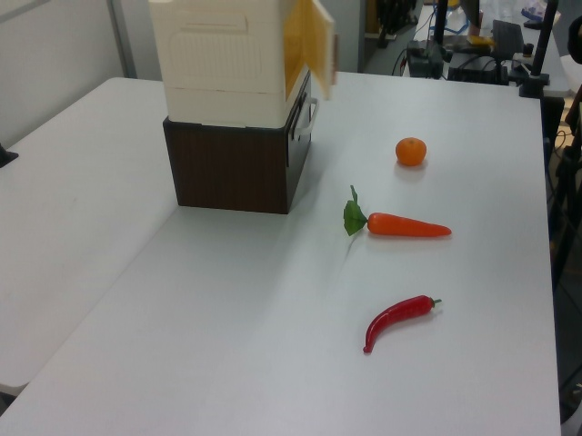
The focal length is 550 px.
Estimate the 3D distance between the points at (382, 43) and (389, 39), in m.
0.02
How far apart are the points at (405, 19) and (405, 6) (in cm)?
2.5
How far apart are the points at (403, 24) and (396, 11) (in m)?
0.03
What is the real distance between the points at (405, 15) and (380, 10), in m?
0.07
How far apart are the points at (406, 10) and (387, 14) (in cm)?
5.1
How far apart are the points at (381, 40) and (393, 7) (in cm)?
7.7
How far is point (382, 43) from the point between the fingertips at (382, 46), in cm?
1.6
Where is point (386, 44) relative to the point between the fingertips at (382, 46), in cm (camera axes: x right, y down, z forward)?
0.8, 0.0, -1.4
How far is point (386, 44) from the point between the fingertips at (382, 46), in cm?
1.7
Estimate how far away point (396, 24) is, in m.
1.19
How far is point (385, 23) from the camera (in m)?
1.20
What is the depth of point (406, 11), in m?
1.14
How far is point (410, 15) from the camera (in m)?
1.14
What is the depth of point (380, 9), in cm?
120.6
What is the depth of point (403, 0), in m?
1.15
